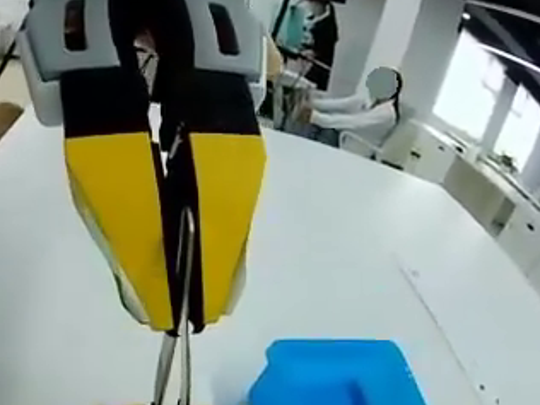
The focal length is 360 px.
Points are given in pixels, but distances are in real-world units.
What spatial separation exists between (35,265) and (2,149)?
23.8 cm

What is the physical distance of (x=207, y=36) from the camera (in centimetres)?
10.3

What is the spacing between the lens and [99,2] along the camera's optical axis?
0.091 m

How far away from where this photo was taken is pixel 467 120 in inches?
185.53

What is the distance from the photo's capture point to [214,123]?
9.2cm

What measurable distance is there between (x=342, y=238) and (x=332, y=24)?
1.780m

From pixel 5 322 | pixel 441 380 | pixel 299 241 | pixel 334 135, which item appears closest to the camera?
pixel 5 322

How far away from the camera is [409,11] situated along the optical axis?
12.073 feet

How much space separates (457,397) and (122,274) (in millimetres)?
393

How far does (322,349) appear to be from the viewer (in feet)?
0.774

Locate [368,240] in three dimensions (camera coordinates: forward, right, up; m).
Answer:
(0.537, 0.152, -0.053)

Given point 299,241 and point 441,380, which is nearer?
point 441,380

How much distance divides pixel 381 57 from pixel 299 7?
2769 mm

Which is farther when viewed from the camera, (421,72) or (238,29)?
(421,72)

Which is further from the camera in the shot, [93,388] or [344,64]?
[344,64]

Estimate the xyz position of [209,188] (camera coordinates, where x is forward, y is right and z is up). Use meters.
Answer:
(0.085, -0.014, 0.003)

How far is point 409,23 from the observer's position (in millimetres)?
3703

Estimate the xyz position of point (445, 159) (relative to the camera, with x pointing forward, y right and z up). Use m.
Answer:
(2.983, 1.602, 0.413)

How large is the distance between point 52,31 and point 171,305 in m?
0.083

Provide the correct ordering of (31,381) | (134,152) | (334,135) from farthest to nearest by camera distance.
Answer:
(334,135) → (31,381) → (134,152)

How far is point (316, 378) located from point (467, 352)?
270mm

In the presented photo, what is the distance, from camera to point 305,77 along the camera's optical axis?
239.6cm

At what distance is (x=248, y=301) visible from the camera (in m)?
0.319
